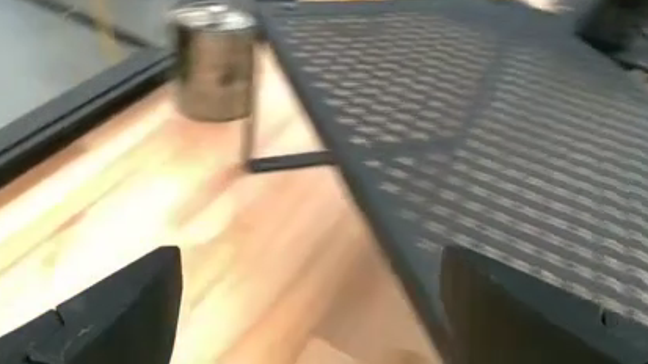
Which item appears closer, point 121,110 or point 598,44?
point 121,110

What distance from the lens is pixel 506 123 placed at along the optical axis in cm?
27.4

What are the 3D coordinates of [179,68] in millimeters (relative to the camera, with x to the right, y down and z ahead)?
(-125, -98, 428)

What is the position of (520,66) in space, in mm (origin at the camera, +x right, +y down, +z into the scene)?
(118, -70, 323)

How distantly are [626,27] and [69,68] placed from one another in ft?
6.44

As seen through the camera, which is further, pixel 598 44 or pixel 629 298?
pixel 598 44

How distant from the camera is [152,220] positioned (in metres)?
0.36

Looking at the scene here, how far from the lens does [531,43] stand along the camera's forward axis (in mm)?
350

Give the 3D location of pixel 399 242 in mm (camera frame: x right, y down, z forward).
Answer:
(28, 23, 198)

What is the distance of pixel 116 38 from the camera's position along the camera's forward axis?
7.278 ft

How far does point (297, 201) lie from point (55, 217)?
0.589 feet

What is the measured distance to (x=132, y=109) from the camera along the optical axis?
0.45 meters

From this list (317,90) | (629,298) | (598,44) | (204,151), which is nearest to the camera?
(629,298)

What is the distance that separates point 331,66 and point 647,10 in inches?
20.02

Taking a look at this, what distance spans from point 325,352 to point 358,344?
22 millimetres

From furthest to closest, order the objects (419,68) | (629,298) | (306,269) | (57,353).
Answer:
(306,269) > (419,68) > (629,298) > (57,353)

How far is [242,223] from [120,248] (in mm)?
89

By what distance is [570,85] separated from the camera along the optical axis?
31.5cm

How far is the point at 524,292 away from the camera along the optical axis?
83 mm

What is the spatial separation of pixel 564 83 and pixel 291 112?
0.24m

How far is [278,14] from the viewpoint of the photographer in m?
0.32

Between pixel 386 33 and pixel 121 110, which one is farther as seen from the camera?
pixel 121 110

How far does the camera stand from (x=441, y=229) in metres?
0.21
